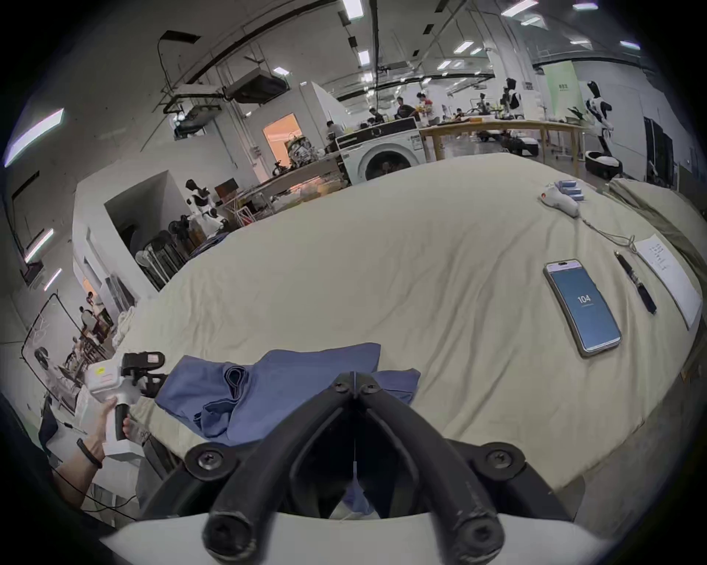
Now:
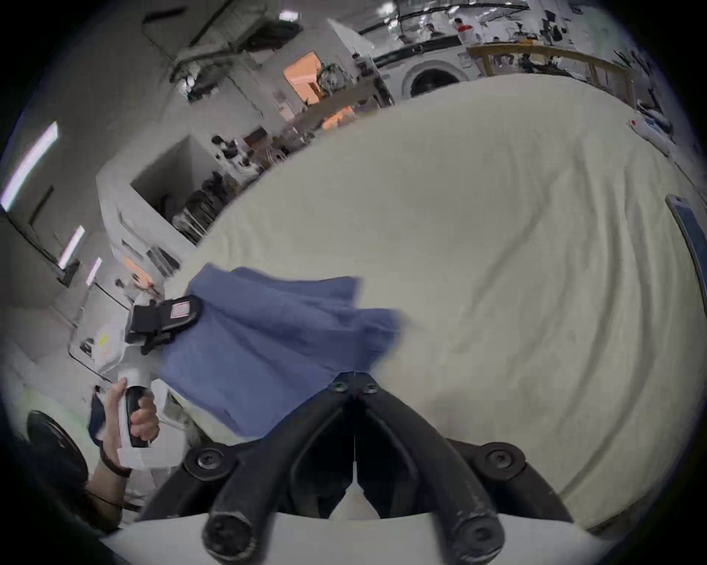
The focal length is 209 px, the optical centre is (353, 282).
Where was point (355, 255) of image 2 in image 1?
[281, 328]
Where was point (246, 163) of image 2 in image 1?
[214, 214]
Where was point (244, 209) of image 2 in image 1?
[207, 269]
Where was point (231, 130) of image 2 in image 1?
[206, 177]
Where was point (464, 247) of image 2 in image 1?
[344, 328]
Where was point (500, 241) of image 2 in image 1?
[366, 325]
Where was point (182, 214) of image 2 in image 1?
[145, 250]
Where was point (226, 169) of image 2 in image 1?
[194, 216]
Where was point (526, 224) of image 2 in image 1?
[386, 313]
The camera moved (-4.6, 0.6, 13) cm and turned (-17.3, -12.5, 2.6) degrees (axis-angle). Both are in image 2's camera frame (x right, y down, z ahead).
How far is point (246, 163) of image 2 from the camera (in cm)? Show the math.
Match in image 1: (214, 214)
Lens distortion: too large to triangulate
Depth ≈ 316.3 cm
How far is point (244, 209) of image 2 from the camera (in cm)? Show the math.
Match in image 1: (207, 269)
Lens distortion: too large to triangulate
Depth ≈ 71.1 cm
